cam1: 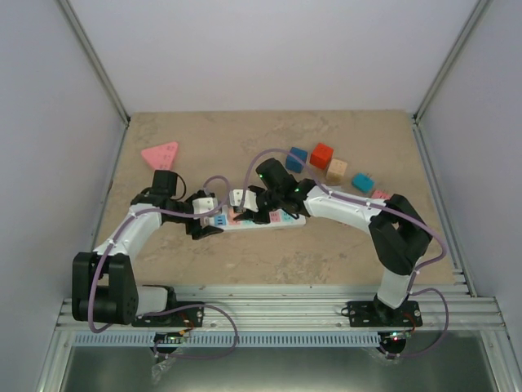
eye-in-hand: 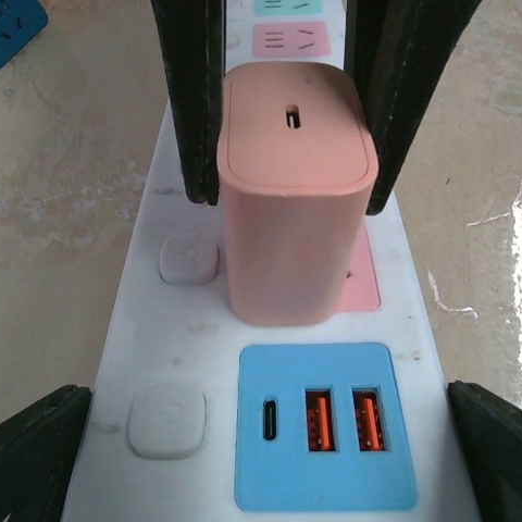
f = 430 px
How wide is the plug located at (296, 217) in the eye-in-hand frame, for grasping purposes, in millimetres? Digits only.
25
